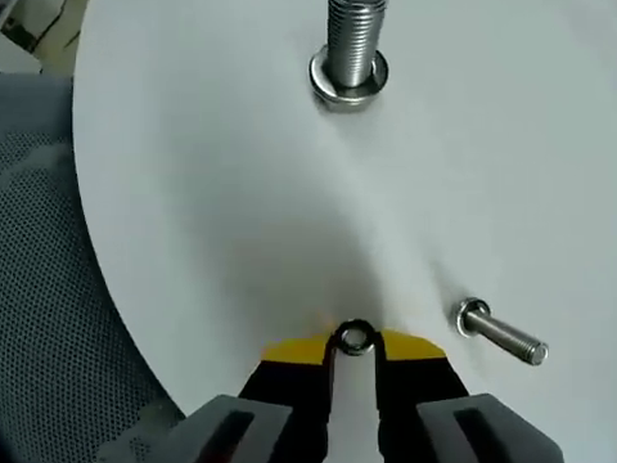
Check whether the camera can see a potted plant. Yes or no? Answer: No
What is the distance between the camera and the spot at pixel (347, 245)? Use centimetres. Answer: About 12.6 centimetres
Check whether the distance from the camera to the spot at pixel (350, 364) exceeds 30 centimetres. Yes or no? Answer: No
Point to a loose bolt, then give the depth in centimetres. Answer: (500, 336), 8.0 centimetres
